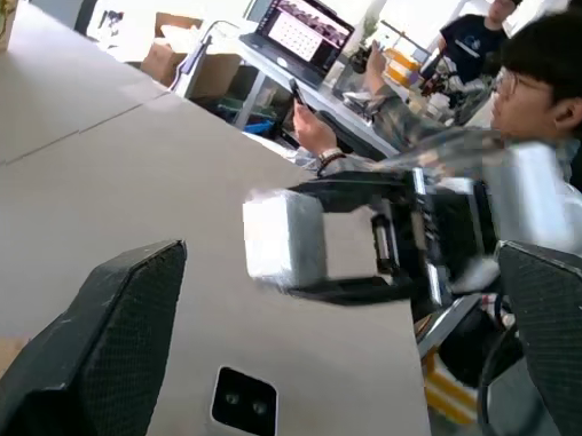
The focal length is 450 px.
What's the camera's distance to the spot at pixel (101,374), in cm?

The camera is 6.3 centimeters from the spot at pixel (101,374).

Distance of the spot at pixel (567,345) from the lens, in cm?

Somewhere near 7.5 centimeters.

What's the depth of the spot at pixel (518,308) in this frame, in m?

I'd say 0.094 meters.

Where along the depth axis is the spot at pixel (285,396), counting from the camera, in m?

I'd say 0.298 meters.

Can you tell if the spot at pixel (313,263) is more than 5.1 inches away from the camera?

Yes

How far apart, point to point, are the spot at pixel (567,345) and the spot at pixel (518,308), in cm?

Somewhere around 1.8 centimeters.

